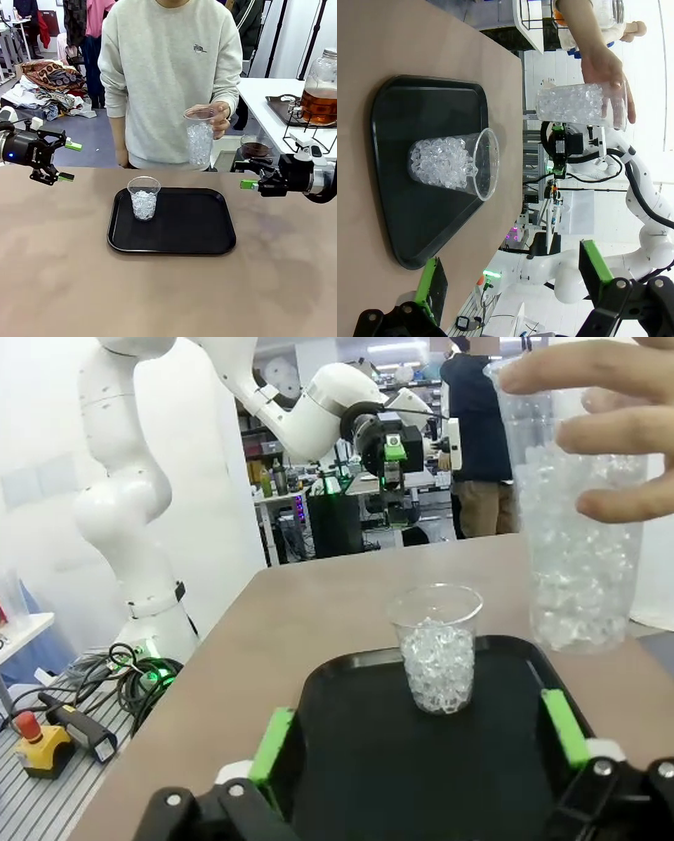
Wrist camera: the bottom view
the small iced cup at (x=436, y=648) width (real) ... 6.7 centimeters
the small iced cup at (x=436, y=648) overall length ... 12.2 centimeters
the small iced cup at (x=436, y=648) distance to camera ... 37.9 centimeters
